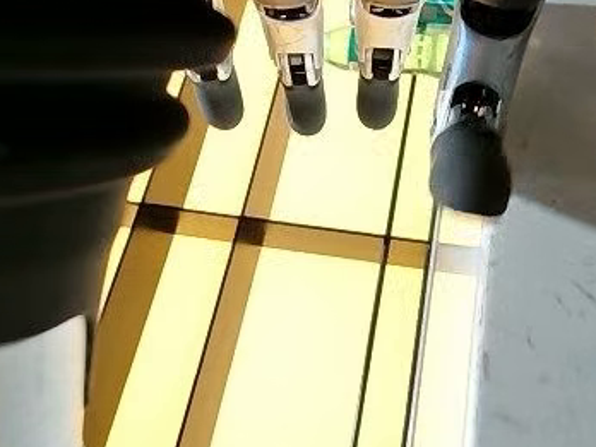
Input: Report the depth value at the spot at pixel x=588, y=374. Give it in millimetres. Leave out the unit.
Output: 81
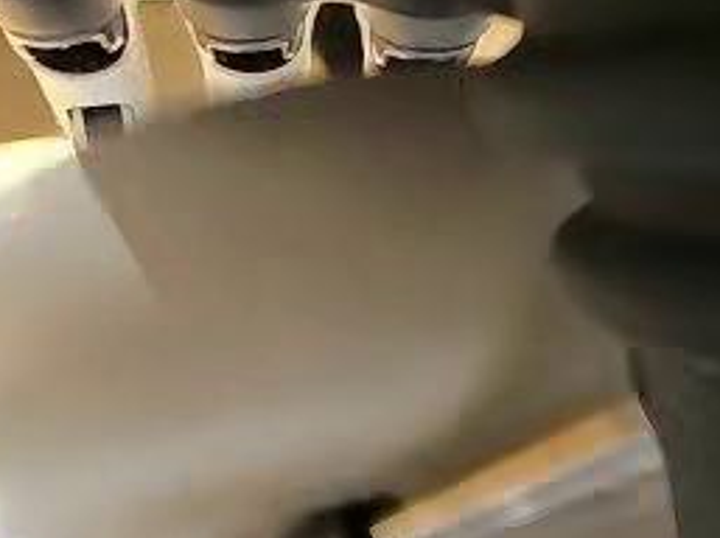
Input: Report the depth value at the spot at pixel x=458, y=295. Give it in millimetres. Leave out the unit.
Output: 104
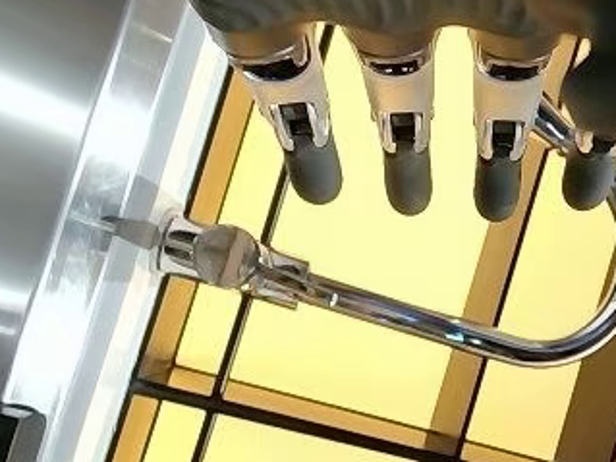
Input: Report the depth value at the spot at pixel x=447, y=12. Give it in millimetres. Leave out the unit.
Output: 89
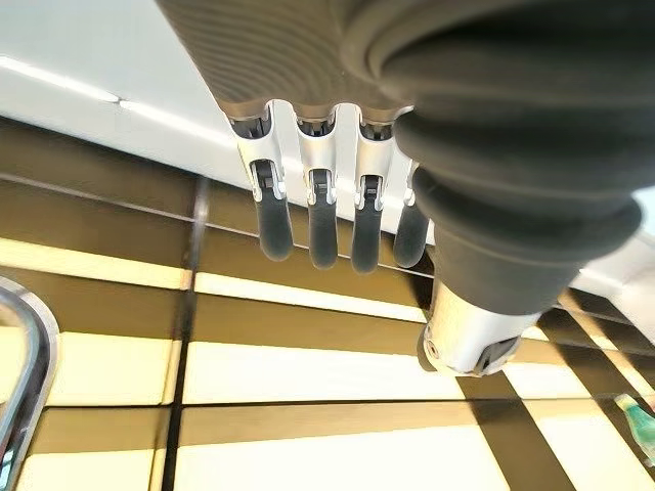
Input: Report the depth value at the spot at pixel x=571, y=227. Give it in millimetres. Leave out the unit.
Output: 67
